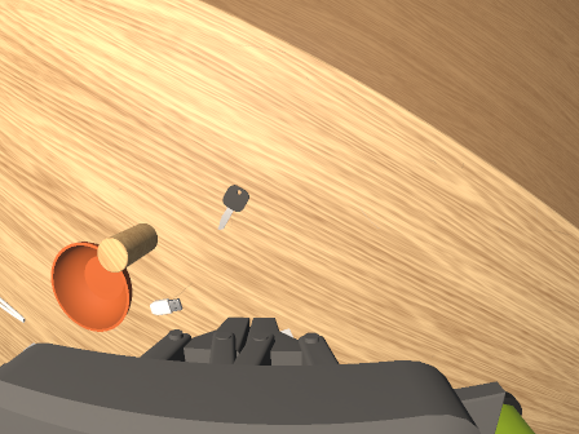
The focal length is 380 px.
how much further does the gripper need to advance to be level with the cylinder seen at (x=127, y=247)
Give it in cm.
17.0
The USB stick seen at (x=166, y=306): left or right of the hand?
left
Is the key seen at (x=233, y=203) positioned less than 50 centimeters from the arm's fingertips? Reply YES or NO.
YES
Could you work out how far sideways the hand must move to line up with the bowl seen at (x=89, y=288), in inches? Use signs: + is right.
-8.6
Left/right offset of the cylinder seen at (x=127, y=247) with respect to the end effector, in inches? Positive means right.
-5.1
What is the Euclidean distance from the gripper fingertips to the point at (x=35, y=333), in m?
0.429
